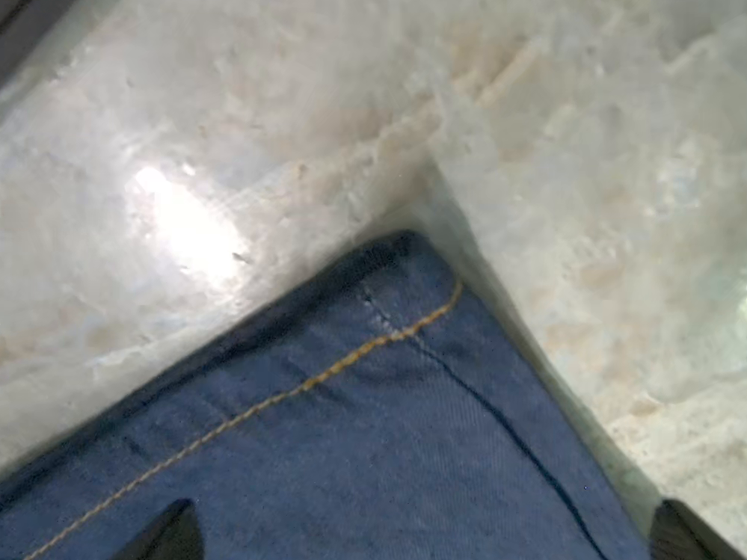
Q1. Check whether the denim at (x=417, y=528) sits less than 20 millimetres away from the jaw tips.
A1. No

